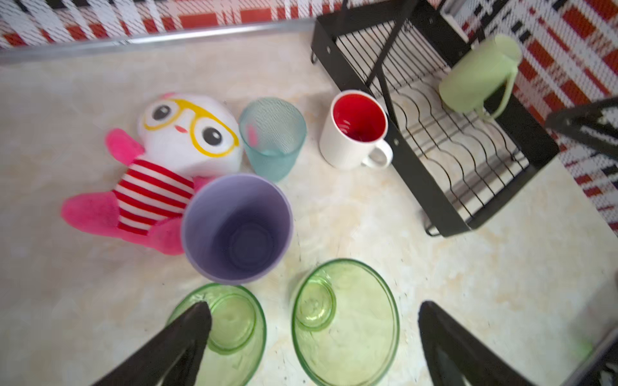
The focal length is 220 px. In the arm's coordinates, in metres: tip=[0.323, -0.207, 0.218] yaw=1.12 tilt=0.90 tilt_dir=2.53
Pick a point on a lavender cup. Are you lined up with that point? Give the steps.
Lavender cup: at (237, 230)
Where the gripper would land, going straight down: (281, 299)
Error right in the image ≈ -0.064 m
Error up in the image ≈ 0.080 m
Image right, in the arm's axes = (cos(yaw), sin(yaw)) = (cos(1.12), sin(1.12)) = (0.436, 0.900)
Image up, in the arm's axes = (-sin(yaw), cos(yaw)) = (-0.900, 0.436)
Move = error right × image right + error up × image up = -0.064 × (0.436, 0.900) + 0.080 × (-0.900, 0.436) = (-0.100, -0.023) m
New position = tip + move = (0.323, -0.207) + (-0.100, -0.023) = (0.223, -0.230) m
Distance to move = √((-0.100)² + (-0.023)²) = 0.103 m
Lined up (within 0.02 m)? 0.103 ≥ 0.02, so no
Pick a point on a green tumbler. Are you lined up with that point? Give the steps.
Green tumbler: at (234, 320)
Where the gripper would land, going straight down: (281, 299)
Error right in the image ≈ -0.055 m
Error up in the image ≈ -0.021 m
Image right, in the arm's axes = (cos(yaw), sin(yaw)) = (cos(1.12), sin(1.12)) = (0.436, 0.900)
Image up, in the arm's axes = (-sin(yaw), cos(yaw)) = (-0.900, 0.436)
Move = error right × image right + error up × image up = -0.055 × (0.436, 0.900) + (-0.021) × (-0.900, 0.436) = (-0.005, -0.059) m
New position = tip + move = (0.323, -0.207) + (-0.005, -0.059) = (0.318, -0.266) m
Distance to move = √((-0.005)² + (-0.059)²) = 0.059 m
Lined up (within 0.02 m)? 0.059 ≥ 0.02, so no
